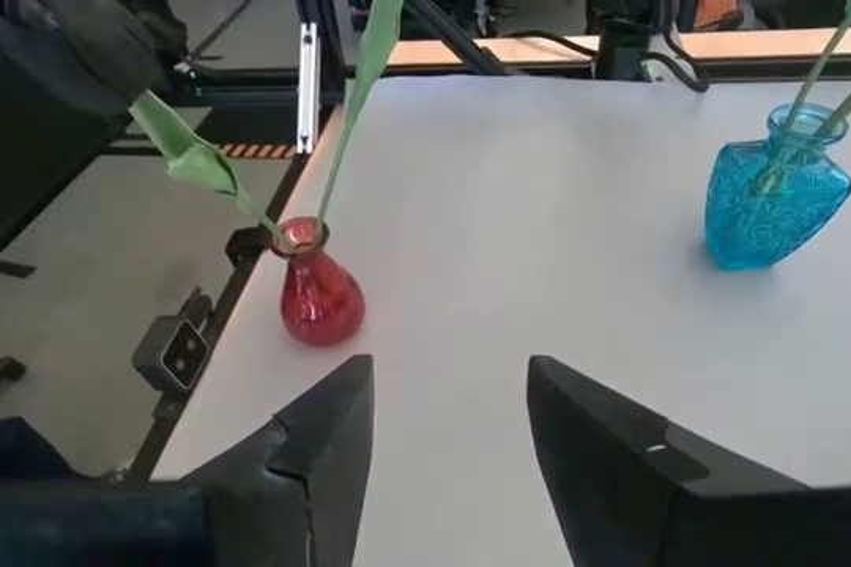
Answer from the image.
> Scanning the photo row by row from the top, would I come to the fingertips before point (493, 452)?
Yes.
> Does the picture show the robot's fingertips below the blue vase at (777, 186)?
Yes.
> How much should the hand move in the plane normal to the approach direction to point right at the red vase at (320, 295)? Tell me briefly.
The gripper should go 3.0 inches left and 3.5 inches down.
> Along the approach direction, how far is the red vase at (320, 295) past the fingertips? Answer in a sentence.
Moving straight along its axis, the tool tip reaches the level of the red vase at (320, 295) after 10.7 inches.
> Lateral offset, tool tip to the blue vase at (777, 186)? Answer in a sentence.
For the fingers to line up with the blue vase at (777, 186), the hand should shift 10.0 inches right.
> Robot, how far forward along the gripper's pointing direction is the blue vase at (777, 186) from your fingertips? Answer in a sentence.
In the pointing direction, the distance still to close between the jaws and the blue vase at (777, 186) is 10.6 inches.
